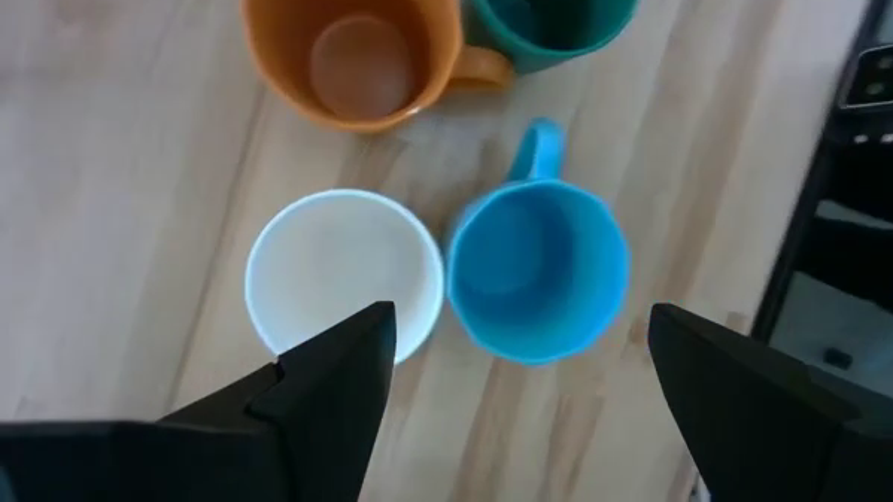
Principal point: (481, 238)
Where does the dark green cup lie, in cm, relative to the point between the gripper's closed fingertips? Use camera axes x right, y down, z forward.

3.1, -15.8, 18.6

